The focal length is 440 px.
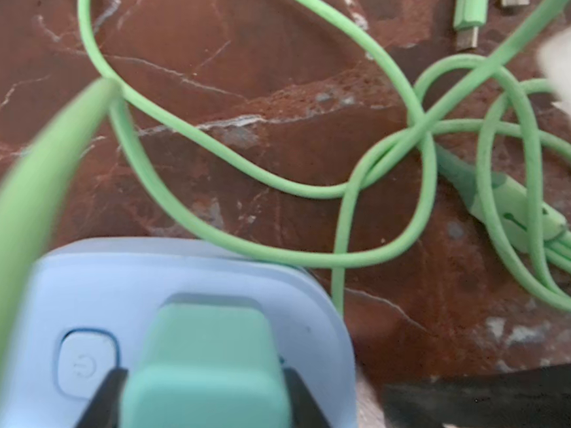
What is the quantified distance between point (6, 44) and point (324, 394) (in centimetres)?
13.7

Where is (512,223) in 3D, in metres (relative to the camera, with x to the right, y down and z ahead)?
(0.064, 0.001, 0.145)

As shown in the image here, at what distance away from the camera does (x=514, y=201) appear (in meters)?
0.142

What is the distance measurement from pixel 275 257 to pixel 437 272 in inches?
2.08

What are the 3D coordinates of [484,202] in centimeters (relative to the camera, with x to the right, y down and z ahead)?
(5.4, -0.4, 13.6)

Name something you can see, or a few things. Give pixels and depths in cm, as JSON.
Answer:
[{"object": "power button", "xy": [87, 362], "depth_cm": 11.0}]

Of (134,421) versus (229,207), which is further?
(229,207)

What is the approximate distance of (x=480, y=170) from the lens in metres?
0.135

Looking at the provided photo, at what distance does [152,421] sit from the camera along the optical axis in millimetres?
67

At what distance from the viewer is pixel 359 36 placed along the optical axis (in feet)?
0.438

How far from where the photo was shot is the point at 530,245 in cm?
14.4

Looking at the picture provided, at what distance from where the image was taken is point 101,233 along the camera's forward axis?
0.137m

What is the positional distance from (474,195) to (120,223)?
109 millimetres

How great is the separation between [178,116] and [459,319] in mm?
107

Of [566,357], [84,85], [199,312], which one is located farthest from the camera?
[566,357]

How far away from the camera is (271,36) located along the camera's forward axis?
0.456 ft

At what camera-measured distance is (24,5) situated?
0.413 feet

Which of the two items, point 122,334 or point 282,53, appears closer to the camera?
point 122,334
